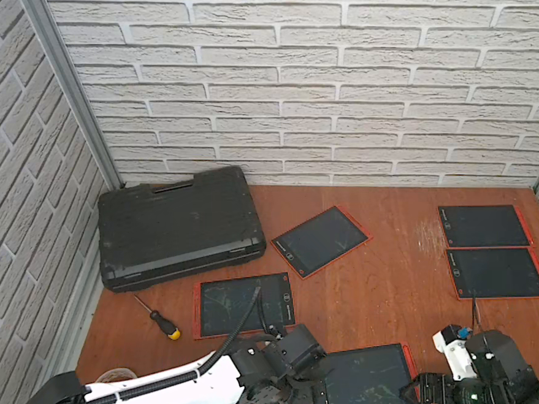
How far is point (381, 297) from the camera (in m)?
1.02
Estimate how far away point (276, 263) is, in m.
1.07
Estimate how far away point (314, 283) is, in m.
1.04
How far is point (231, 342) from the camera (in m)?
0.58
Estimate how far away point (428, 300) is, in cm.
101.6
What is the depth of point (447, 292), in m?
1.03
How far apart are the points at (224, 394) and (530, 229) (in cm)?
93.1
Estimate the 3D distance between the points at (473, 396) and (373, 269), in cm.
43.6
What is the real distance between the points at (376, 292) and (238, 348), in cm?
49.9
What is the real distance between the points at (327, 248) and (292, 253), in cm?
8.7
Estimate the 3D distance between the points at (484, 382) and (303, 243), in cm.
57.0
